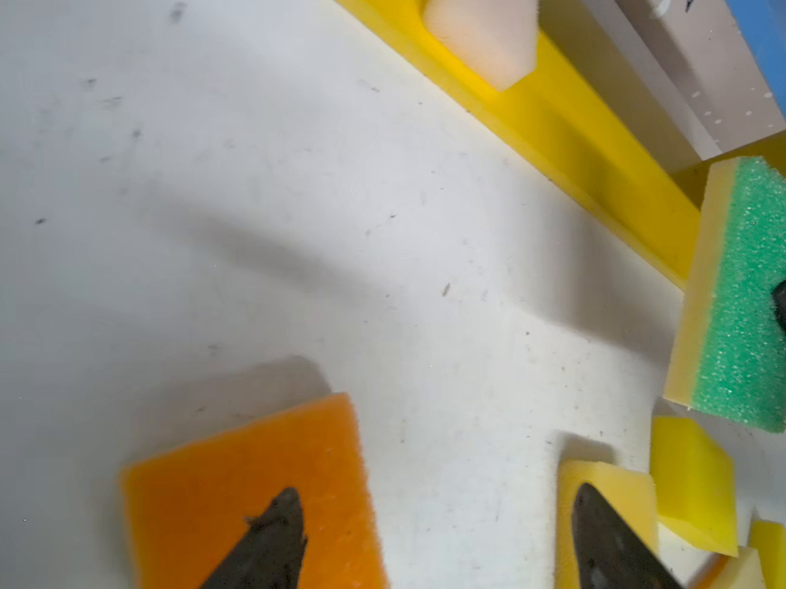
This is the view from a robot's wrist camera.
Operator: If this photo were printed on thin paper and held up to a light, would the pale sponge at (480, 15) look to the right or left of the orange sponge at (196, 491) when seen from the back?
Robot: Left
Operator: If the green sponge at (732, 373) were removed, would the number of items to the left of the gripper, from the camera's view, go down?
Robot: No
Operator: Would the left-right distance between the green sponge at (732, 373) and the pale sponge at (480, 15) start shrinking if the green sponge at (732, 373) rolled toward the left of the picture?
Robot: Yes
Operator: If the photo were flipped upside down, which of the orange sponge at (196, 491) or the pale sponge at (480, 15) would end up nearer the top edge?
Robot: The orange sponge
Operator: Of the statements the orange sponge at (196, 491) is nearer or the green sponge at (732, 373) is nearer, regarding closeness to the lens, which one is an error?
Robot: The green sponge is nearer
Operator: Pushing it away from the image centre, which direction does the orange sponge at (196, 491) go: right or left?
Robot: Left
